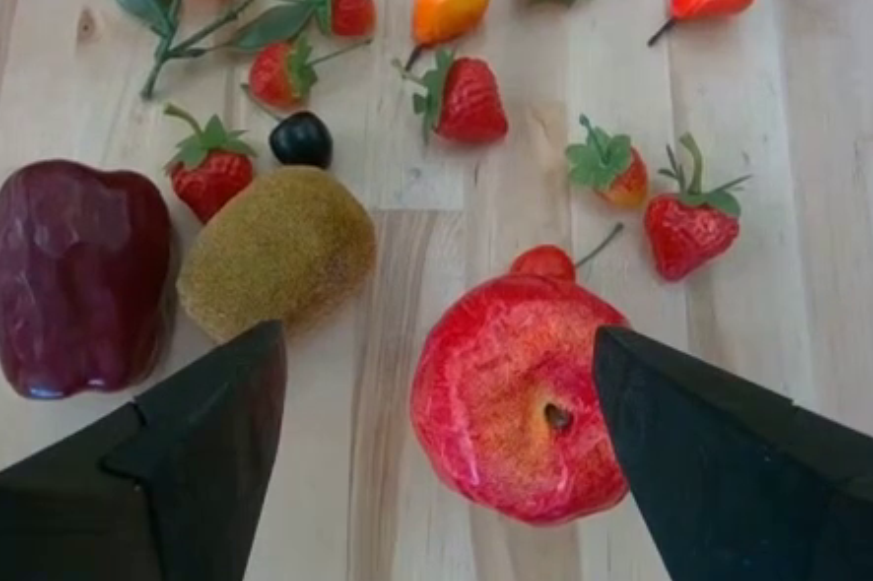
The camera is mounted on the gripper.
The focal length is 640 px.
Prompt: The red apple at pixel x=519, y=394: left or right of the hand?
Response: Right.

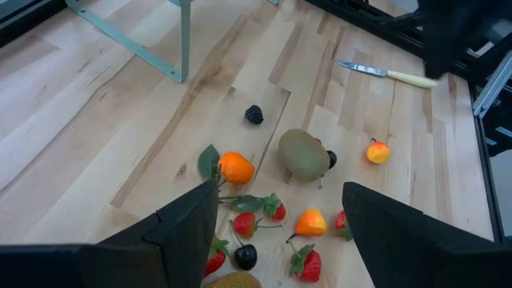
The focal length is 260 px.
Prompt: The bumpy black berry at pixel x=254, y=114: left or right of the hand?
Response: Left.

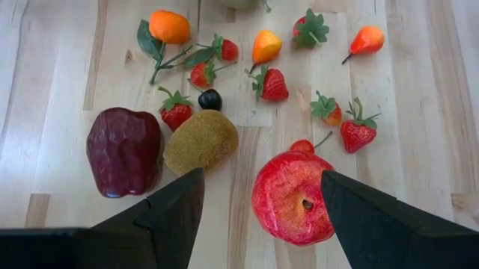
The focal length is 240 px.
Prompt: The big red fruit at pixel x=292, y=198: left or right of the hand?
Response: Right.

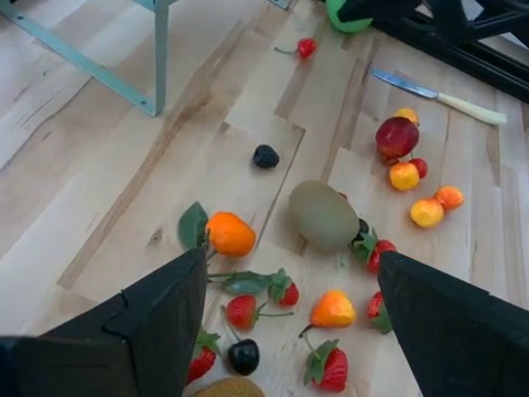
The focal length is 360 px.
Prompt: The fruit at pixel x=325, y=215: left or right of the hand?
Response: Right.

